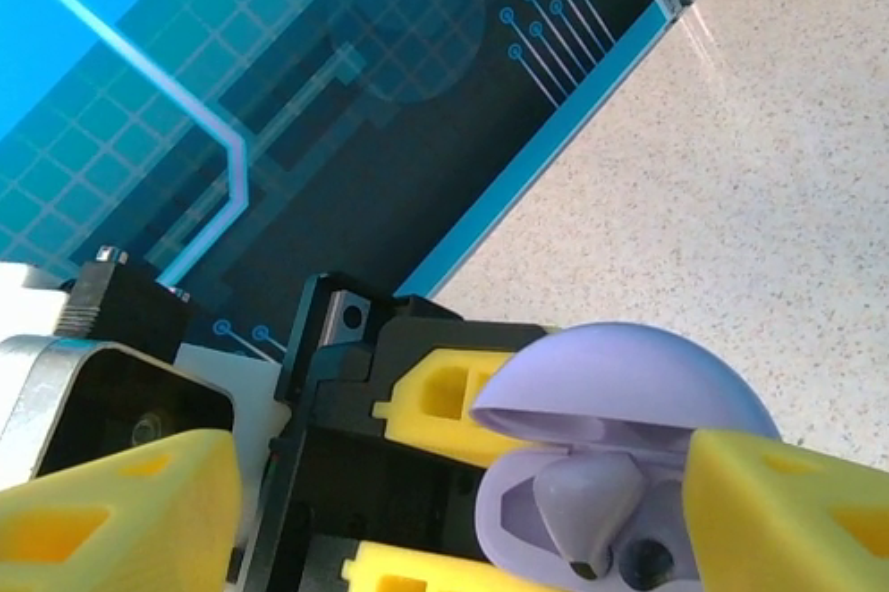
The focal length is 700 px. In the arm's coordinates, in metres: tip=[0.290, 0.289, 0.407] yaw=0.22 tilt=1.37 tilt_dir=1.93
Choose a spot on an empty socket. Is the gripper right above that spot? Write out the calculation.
Empty socket: pixel (648, 560)
Where the gripper would land: (557, 536)
Gap right in the picture ≈ 0.010 m
Gap up in the picture ≈ -0.002 m
Picture right, in the arm's axes = (cos(yaw), sin(yaw)) = (cos(0.22), sin(0.22)) = (0.976, 0.218)
Picture up, in the arm's axes = (-sin(yaw), cos(yaw)) = (-0.218, 0.976)
Move = gap right · picture right + gap up · picture up = 0.010 · (0.976, 0.218) + (-0.002) · (-0.218, 0.976) = (0.010, 0.000) m
New position = tip + move = (0.290, 0.289) + (0.010, 0.000) = (0.300, 0.289) m
Length of the move = √(0.010² + 0.000²) = 0.010 m
Lined up (within 0.02 m)? 0.010 < 0.02, so yes
